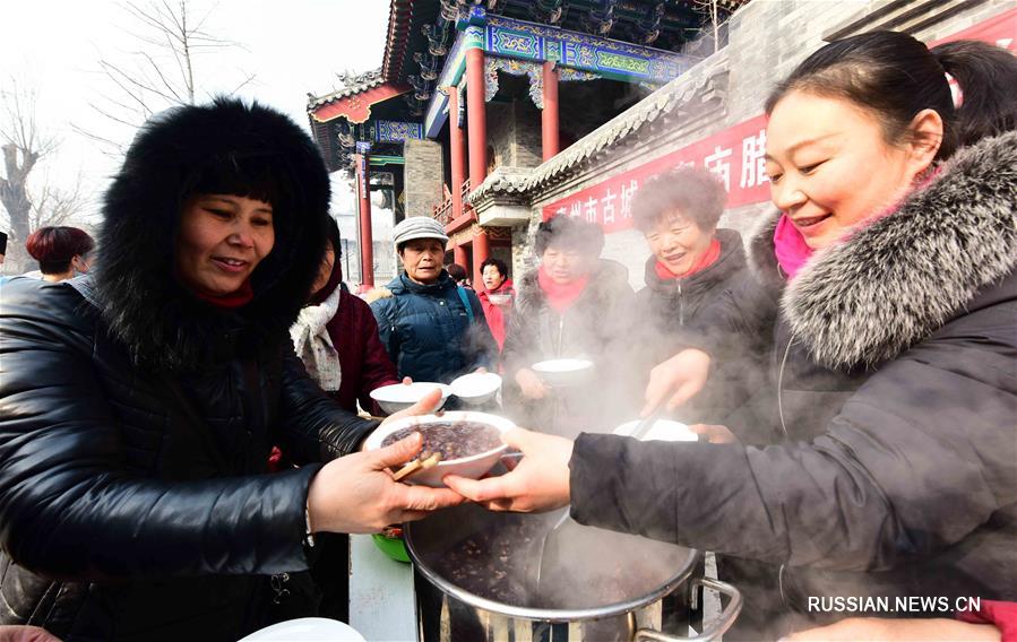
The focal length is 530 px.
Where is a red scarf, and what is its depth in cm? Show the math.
Position in the image: (696, 266)
Opposite edges: (658, 276), (720, 251)
Span in the image = √((720 - 658)² + (276 - 251)²) = 67 px
True span ≈ 14.3 cm
Distance from the camera = focal length × true span / span in the image = 530 × 14.3 / 67 = 113.1 cm
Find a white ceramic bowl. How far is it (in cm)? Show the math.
Position in the image: (451, 465)
Opposite edges: (364, 443), (507, 447)
Span in the image = √((507 - 364)² + (447 - 443)²) = 143 px
True span ≈ 16.0 cm
Distance from the camera = focal length × true span / span in the image = 530 × 16.0 / 143 = 59.3 cm
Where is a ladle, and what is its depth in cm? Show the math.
Position in the image: (563, 519)
Opposite edges: (534, 584), (658, 406)
Span in the image = √((658 - 534)² + (584 - 406)²) = 217 px
True span ≈ 29.6 cm
Distance from the camera = focal length × true span / span in the image = 530 × 29.6 / 217 = 72.3 cm
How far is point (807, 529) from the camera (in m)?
0.438
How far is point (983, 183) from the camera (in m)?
0.476
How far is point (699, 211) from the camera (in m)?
1.151
